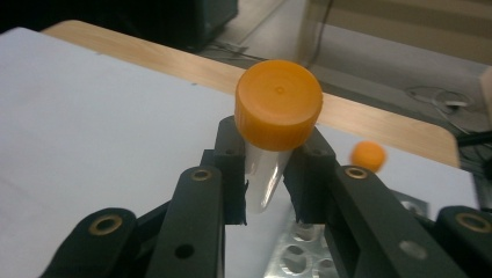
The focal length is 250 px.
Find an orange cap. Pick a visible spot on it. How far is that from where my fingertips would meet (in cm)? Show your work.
Where the fingertips would meet: at (265, 153), depth: about 11.2 cm
Orange cap: at (279, 95), depth: about 6.5 cm
Ahead = object depth - fingertip depth = 6.5 - 11.2 = -4.7 cm
Right of the fingertips: about 0.0 cm
Down from the fingertips: about -1.8 cm
Total distance = sqrt(ahead^2 + right^2 + down^2) = sqrt((-4.7)^2 + 0.0^2 + (-1.8)^2) = 5.0 cm
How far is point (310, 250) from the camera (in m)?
0.17
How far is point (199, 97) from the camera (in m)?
0.39
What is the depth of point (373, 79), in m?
1.65
